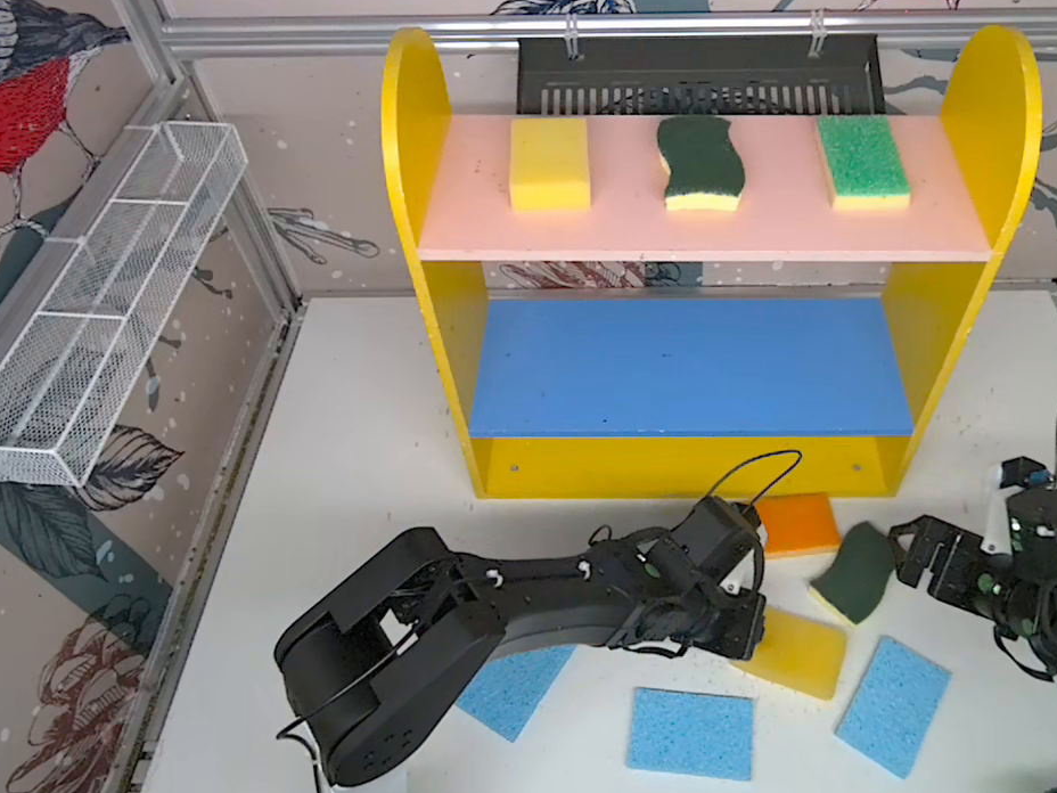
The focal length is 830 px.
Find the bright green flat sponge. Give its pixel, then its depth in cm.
(861, 156), 75.2 cm
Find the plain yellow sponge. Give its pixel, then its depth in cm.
(549, 162), 73.5 cm
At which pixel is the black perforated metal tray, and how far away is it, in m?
(742, 76), 1.086 m
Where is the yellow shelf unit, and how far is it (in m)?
(545, 397), 0.932 m
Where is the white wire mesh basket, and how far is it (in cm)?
(56, 391), 72.6 cm
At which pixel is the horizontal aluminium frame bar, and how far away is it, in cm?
(172, 25), 93.5 cm
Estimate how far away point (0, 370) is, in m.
0.678
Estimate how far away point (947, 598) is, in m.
0.733
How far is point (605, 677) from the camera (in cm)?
87.0
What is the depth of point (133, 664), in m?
0.913
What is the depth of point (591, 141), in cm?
77.9
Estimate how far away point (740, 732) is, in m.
0.825
